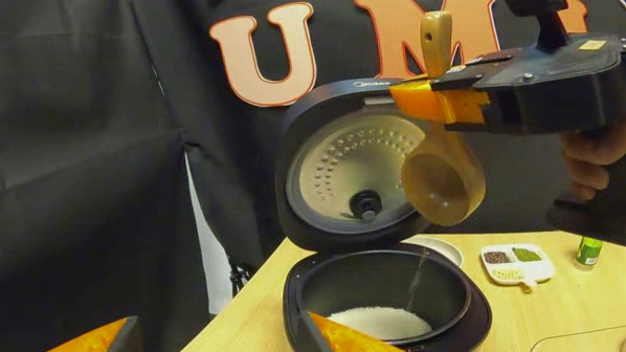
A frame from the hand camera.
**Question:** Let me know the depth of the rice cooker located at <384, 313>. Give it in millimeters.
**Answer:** 471mm

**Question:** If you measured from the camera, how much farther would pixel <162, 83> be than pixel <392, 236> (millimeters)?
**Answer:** 528mm

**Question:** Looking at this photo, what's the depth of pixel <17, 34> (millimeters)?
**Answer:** 478mm

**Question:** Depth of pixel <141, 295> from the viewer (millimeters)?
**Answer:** 869mm

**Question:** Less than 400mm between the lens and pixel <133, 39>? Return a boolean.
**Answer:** false

